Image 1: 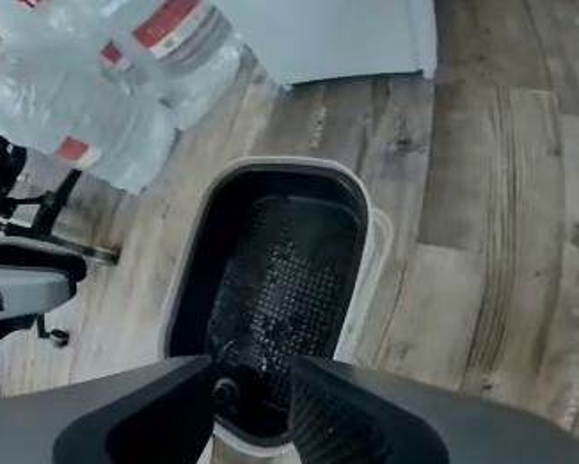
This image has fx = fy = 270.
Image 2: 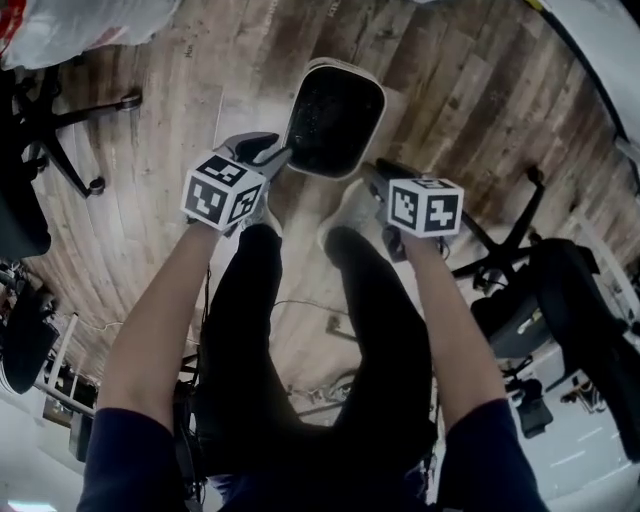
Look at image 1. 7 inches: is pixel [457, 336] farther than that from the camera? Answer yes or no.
yes
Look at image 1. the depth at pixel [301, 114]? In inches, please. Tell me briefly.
19.0 inches from the camera.
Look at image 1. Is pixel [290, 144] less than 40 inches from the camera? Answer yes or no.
yes
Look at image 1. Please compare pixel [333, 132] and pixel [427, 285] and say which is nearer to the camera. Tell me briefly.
Pixel [427, 285], it seems.
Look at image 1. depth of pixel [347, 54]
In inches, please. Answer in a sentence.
It's 14.9 inches away.
